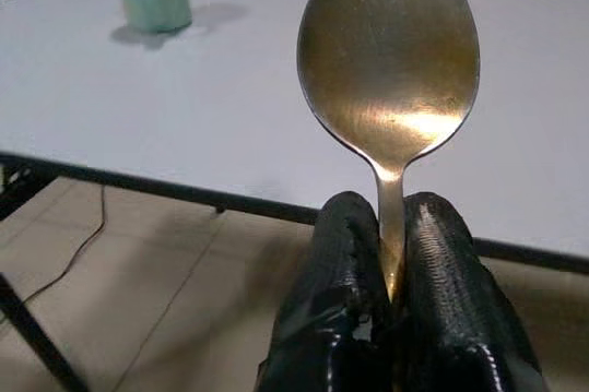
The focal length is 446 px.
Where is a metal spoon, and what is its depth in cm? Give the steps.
Position in the image: (388, 54)
Edges: (336, 136), (478, 77)
Size in pixels = √((478 - 336)² + (136 - 77)²) = 154 px
Actual size ≈ 3.9 cm
Distance from the camera = focal length · actual size / size in pixels = 446 · 3.9 / 154 = 11.3 cm
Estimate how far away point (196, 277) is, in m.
1.04
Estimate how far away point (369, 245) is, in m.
0.08
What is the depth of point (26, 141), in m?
0.33
